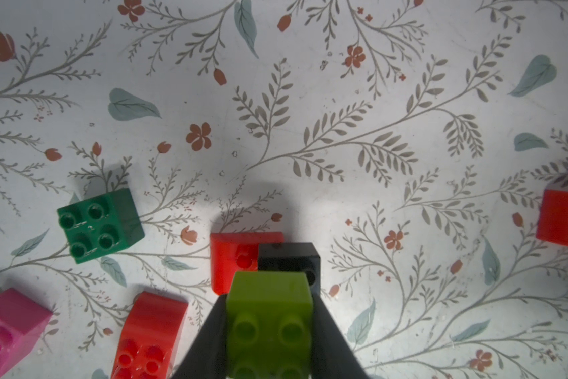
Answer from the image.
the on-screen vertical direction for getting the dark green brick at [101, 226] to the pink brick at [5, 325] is down
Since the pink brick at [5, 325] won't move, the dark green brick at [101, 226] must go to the left in the image to meet it.
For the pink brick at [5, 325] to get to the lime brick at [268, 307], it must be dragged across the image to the right.
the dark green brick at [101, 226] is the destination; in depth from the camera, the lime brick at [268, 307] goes farther
